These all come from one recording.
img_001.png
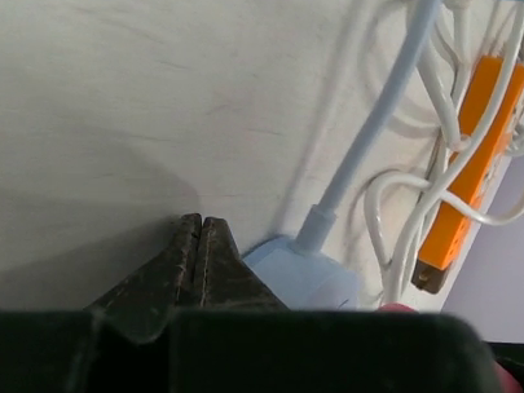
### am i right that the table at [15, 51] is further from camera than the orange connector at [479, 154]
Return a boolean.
false

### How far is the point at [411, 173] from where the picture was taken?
about 13.1 in

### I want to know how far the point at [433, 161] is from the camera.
about 14.4 in

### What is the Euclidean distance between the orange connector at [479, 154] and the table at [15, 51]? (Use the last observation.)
about 13.3 in

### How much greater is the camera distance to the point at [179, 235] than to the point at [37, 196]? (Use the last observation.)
about 0.8 in

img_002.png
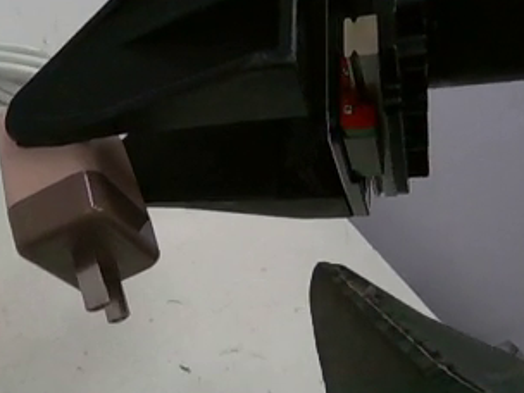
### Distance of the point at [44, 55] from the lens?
about 16.8 in

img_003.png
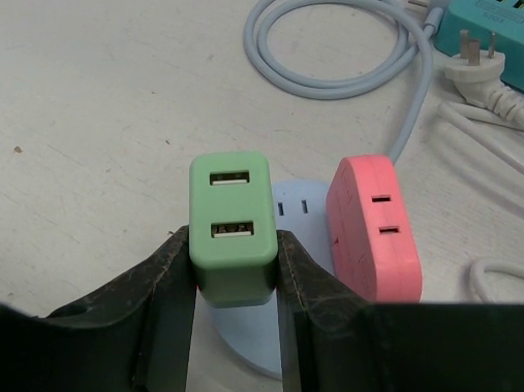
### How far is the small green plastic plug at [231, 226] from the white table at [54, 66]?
about 10.7 in

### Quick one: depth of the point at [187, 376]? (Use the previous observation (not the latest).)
about 15.4 in

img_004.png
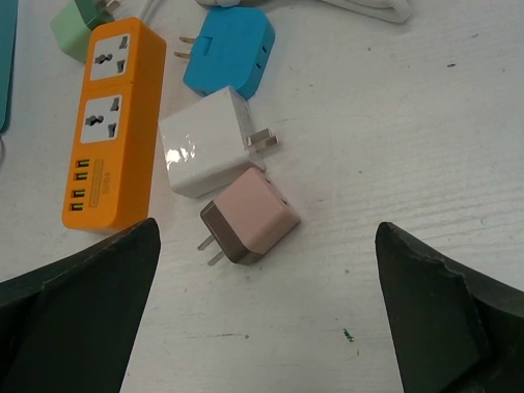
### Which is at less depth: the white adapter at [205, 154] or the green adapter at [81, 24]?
the white adapter

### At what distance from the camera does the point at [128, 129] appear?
about 11.1 in

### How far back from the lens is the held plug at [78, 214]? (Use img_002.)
about 6.2 in

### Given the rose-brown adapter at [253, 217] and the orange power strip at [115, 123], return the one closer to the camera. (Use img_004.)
the rose-brown adapter

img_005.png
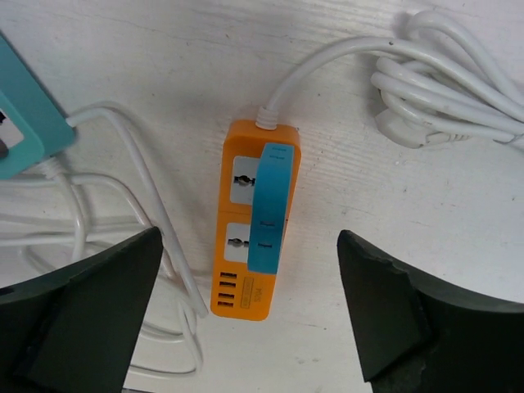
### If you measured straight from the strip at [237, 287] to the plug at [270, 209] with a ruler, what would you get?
about 4.7 in

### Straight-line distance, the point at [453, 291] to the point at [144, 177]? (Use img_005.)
about 7.2 in

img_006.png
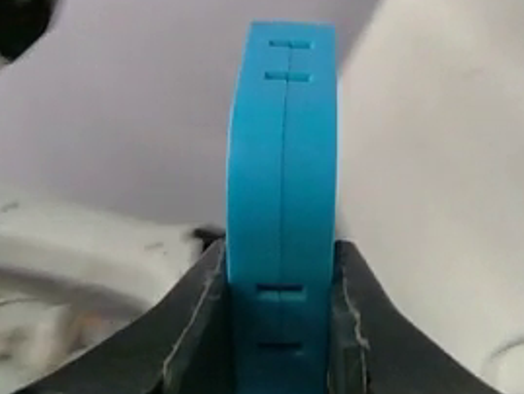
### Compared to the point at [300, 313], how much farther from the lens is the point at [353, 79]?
about 28.0 in

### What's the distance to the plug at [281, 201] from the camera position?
about 4.5 in

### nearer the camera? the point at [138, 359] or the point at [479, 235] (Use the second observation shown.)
the point at [138, 359]

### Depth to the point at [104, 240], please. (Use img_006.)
about 25.5 in

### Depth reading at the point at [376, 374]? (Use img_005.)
about 3.9 in

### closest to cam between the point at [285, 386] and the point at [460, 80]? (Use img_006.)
the point at [285, 386]

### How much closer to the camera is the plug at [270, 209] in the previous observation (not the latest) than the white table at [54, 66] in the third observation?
6.4 in

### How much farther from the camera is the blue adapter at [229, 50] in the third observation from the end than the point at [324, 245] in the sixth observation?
6.4 in

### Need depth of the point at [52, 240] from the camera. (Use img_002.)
about 6.3 in

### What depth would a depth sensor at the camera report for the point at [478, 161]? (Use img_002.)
about 24.3 in

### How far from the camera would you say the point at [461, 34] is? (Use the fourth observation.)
about 9.1 in

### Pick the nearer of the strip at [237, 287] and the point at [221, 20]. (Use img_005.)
the point at [221, 20]

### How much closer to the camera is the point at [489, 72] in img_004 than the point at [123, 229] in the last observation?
17.4 in

